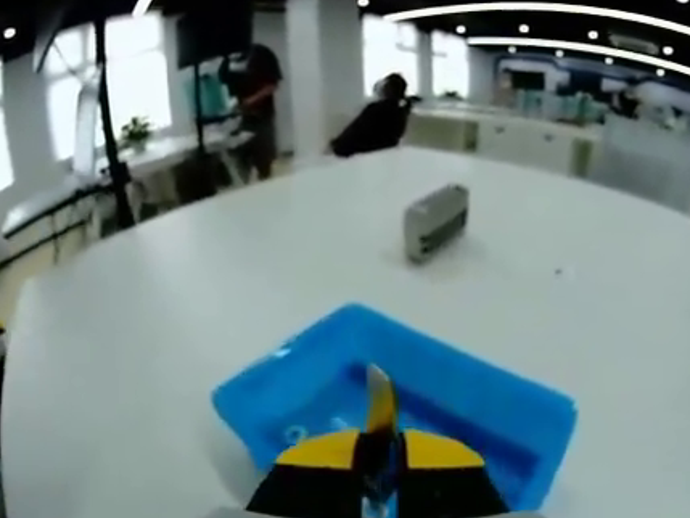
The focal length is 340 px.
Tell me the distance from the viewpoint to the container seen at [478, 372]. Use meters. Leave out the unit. 0.18
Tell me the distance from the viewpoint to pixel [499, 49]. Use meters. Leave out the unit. 4.47
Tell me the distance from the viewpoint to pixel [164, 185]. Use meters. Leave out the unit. 2.47
